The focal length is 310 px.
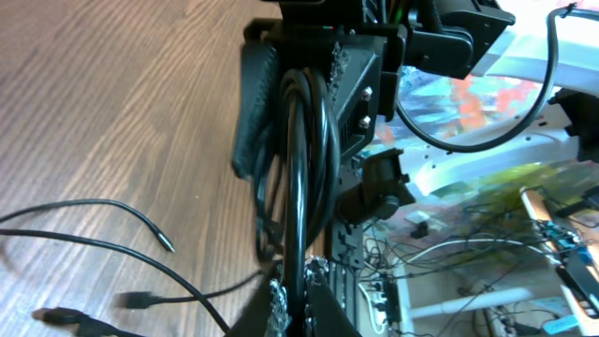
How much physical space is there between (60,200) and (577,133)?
58.2cm

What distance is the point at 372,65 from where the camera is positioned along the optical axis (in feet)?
0.509

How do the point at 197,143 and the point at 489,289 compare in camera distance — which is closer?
the point at 197,143

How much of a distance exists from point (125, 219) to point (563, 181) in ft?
5.361

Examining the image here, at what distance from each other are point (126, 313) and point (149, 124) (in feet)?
0.825

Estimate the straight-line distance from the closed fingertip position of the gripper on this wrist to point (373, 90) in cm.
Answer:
11.2

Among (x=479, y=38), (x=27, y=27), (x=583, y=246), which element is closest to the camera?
(x=479, y=38)

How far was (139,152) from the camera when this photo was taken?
16.23 inches

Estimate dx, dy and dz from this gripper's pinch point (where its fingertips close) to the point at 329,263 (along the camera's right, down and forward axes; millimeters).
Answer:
(47, 115, 384)

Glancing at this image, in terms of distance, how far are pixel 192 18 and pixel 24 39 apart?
0.922 ft

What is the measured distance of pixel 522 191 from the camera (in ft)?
4.378

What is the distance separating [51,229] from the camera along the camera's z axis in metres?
0.318

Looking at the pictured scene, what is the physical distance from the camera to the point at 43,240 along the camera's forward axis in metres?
0.310

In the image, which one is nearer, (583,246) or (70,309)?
(70,309)

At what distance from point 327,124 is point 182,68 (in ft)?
1.651

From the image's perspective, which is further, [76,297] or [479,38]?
[76,297]

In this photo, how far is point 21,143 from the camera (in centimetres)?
33.9

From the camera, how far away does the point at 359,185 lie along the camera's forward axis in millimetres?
491

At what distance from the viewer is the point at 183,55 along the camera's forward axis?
1.770ft

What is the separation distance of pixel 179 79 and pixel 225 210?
23.9cm

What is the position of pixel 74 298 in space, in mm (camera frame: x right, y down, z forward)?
(-228, 130, 303)

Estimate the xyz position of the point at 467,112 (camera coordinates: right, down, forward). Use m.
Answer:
(0.578, -0.194, 1.047)

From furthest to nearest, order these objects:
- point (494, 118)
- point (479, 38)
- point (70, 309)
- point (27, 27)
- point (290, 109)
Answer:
point (494, 118) → point (27, 27) → point (70, 309) → point (479, 38) → point (290, 109)

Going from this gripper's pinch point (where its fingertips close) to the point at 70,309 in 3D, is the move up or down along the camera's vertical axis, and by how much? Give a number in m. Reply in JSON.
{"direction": "down", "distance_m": 0.105}

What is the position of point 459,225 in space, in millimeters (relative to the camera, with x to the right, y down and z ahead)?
(861, 305, 1642)

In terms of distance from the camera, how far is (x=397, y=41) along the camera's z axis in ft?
0.559

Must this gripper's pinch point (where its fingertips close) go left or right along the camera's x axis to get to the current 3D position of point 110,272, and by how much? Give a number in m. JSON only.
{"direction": "left", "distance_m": 0.207}
